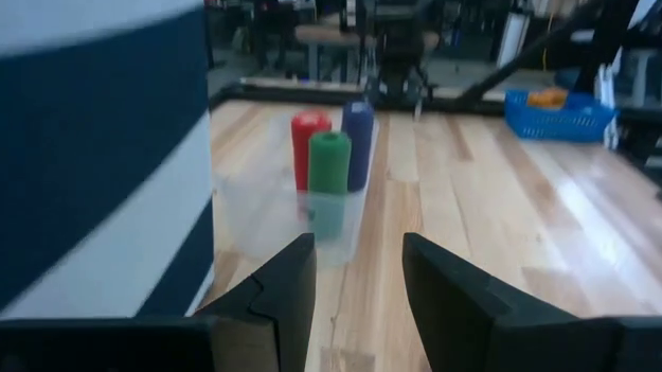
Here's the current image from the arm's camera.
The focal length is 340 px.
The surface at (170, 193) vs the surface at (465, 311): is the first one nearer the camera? No.
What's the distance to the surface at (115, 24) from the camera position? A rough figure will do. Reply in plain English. Its depth is about 124 millimeters.
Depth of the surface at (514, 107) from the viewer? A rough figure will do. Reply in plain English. I'd say 639 millimeters.
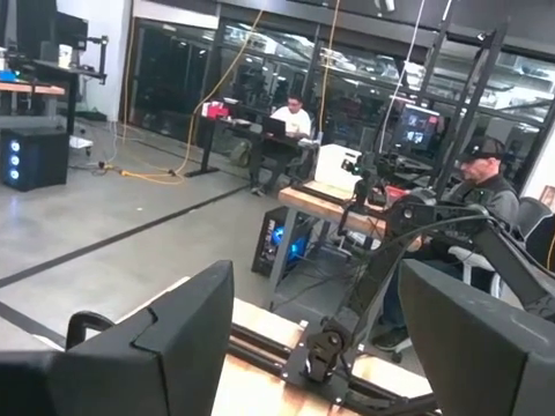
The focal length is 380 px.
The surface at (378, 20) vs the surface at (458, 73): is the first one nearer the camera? No.
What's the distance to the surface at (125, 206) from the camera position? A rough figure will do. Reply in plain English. Its depth is about 3522 millimeters.
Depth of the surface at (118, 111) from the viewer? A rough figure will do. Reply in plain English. I'd say 5221 millimeters.
